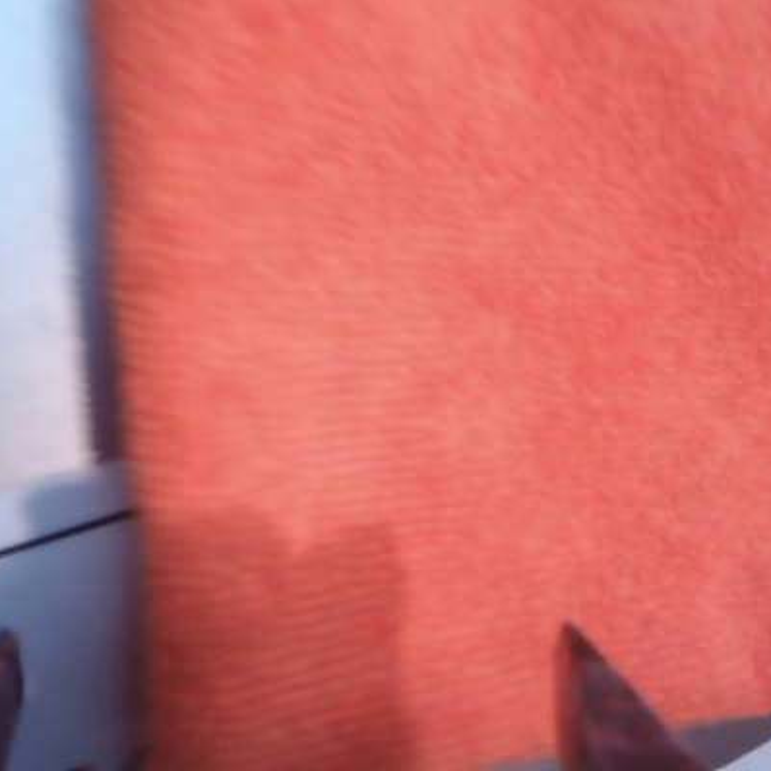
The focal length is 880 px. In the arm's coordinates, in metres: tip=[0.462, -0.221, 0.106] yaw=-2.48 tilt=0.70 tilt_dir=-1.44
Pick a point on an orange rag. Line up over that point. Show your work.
Orange rag: pixel (516, 291)
Going straight down, the gripper lands at: (231, 608)
Error right in the picture ≈ 0.043 m
Error up in the picture ≈ 0.044 m
Picture right, in the arm's axes = (cos(yaw), sin(yaw)) = (cos(-2.48), sin(-2.48)) = (-0.789, -0.614)
Picture up, in the arm's axes = (-sin(yaw), cos(yaw)) = (0.614, -0.789)
Move = error right · picture right + error up · picture up = 0.043 · (-0.789, -0.614) + 0.044 · (0.614, -0.789) = (-0.007, -0.061) m
New position = tip + move = (0.462, -0.221) + (-0.007, -0.061) = (0.455, -0.282) m
Distance to move = √((-0.007)² + (-0.061)²) = 0.061 m
Lined up already (within 0.02 m)? 0.061 ≥ 0.02, so no
